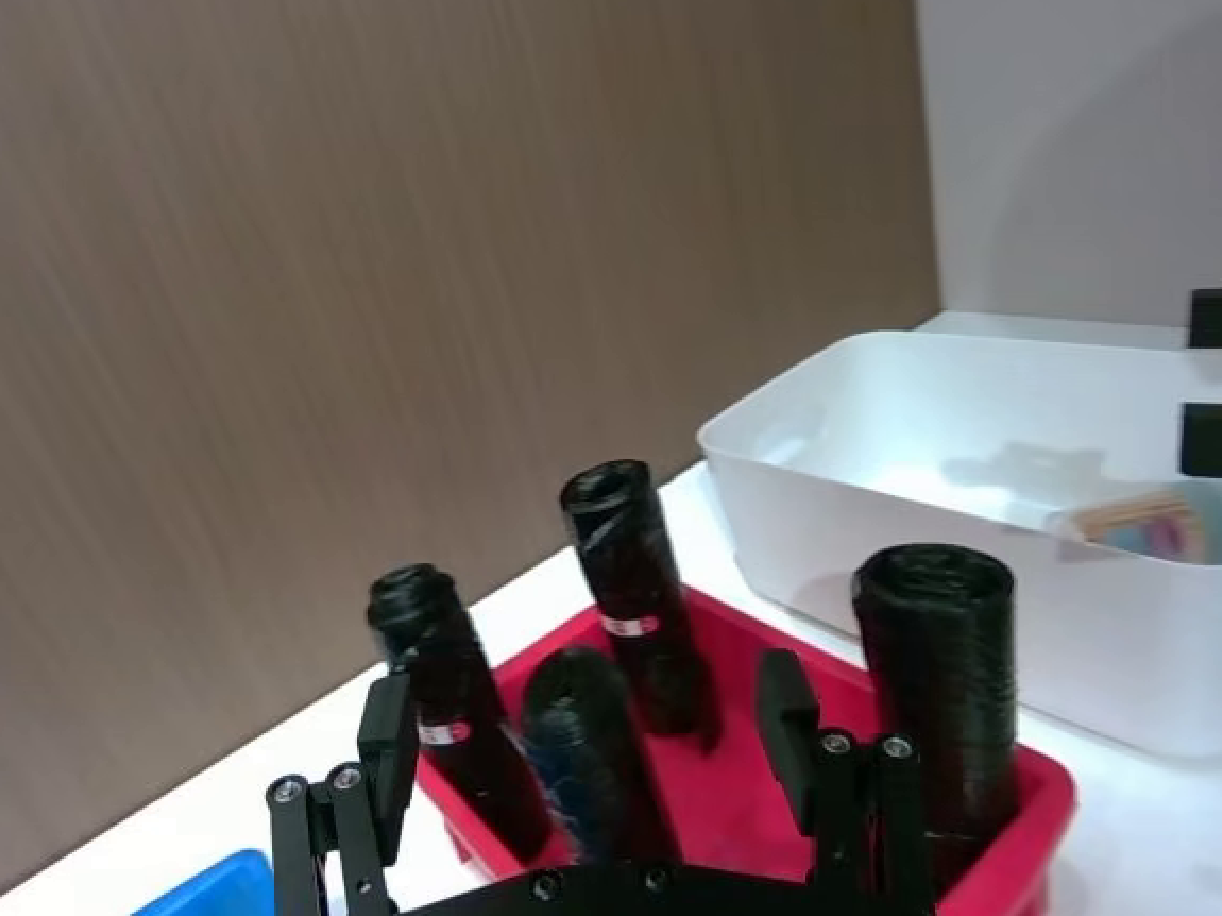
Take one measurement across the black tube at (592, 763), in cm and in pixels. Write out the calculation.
Real span ≈ 3.6 cm
Opposite edges: (540, 780), (643, 747)
Span in the image = √((643 - 540)² + (780 - 747)²) = 108 px
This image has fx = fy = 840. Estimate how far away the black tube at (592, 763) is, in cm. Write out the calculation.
Distance from the camera = focal length · real span / span in the image = 840 · 3.6 / 108 = 28.0 cm
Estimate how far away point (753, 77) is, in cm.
70.7
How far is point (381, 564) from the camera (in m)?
0.589
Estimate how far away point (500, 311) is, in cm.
60.9
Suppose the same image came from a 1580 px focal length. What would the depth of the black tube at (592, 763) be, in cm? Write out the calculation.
Distance from the camera = focal length · real span / span in the image = 1580 · 3.6 / 108 = 52.7 cm
